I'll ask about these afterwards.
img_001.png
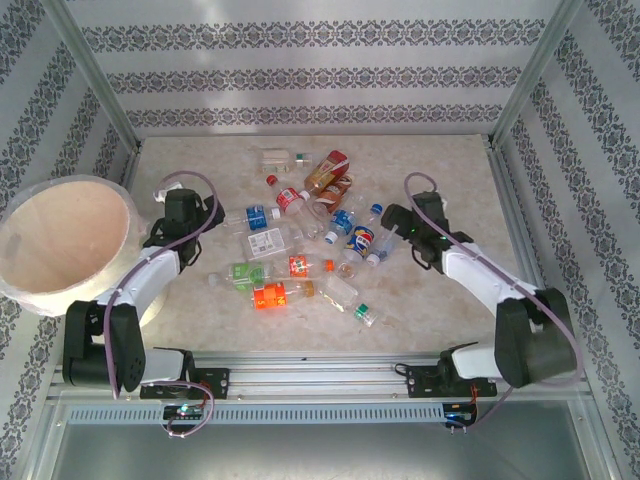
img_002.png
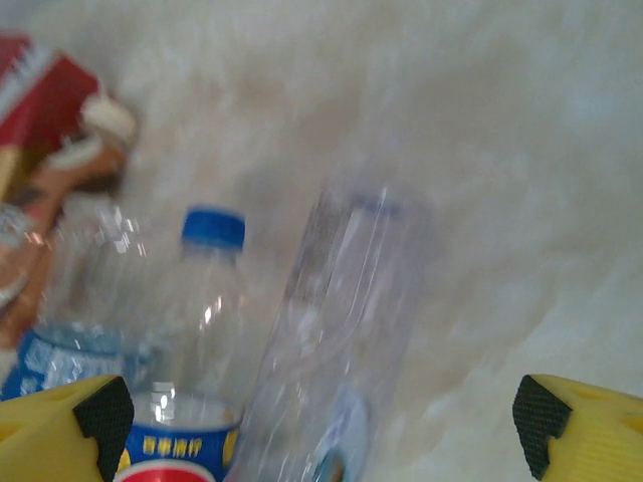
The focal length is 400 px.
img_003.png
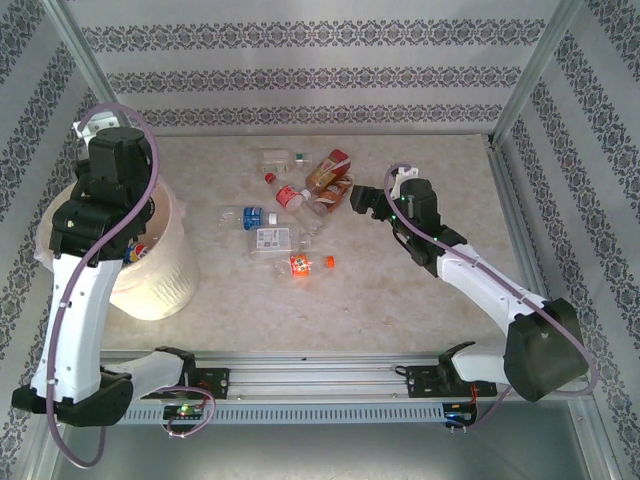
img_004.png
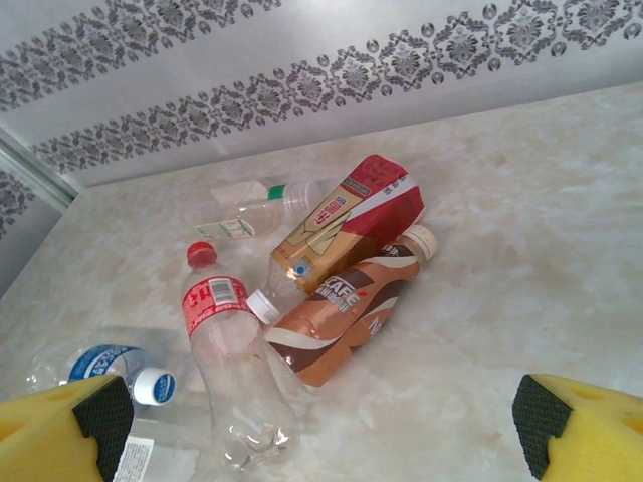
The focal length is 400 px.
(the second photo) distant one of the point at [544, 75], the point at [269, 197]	the point at [269, 197]
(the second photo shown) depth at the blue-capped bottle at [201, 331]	208 mm
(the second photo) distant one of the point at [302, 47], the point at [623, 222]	the point at [302, 47]
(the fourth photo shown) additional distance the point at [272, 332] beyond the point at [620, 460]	234 mm
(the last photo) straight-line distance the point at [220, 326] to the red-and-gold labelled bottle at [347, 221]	137 mm
